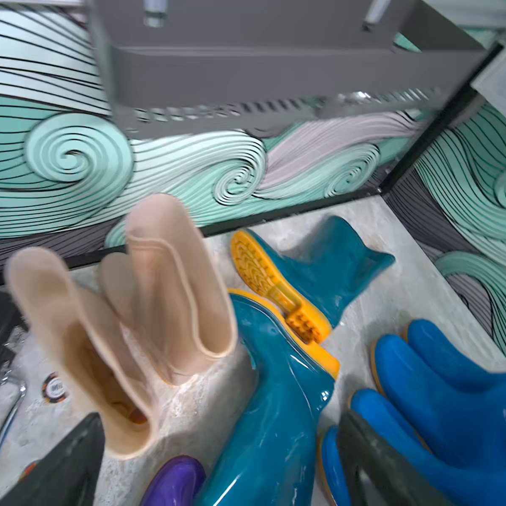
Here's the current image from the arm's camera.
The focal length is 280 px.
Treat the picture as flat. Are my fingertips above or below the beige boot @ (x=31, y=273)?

Below

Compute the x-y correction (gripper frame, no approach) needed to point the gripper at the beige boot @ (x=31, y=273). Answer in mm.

151 mm to the left / 23 mm down

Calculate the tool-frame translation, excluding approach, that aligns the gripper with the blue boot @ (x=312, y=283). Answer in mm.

163 mm to the right / 179 mm down

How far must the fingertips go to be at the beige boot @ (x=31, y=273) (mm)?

About 203 mm

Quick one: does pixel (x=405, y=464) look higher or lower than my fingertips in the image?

Lower

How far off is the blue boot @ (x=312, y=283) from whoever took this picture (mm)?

About 508 mm

